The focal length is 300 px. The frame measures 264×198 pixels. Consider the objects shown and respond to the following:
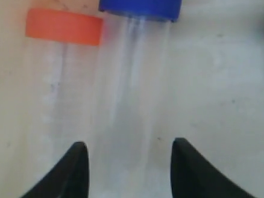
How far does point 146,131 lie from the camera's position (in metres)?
0.143

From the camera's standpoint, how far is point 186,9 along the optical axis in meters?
0.132

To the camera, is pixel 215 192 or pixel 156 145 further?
pixel 156 145

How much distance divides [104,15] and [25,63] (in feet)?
0.144

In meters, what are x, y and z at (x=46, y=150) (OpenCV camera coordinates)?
(-0.043, 0.026, 0.150)

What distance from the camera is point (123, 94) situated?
0.144 meters

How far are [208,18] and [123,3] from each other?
0.147ft

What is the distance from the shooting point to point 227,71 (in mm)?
133

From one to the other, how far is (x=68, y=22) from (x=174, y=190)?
0.076 metres

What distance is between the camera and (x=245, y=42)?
0.426 ft

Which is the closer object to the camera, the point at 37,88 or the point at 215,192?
the point at 215,192

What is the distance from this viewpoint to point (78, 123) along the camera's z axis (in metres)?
0.148

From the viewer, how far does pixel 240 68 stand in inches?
5.18

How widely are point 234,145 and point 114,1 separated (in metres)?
0.083

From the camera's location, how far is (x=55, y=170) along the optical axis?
9.2cm

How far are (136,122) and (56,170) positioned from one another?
0.191 feet

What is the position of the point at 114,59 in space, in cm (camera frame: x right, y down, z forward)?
(-0.9, -1.9, 14.2)

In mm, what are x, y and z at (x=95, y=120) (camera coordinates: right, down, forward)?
(-18, 11, 147)

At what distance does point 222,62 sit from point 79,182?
0.264 feet

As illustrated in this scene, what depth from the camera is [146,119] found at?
14.2cm
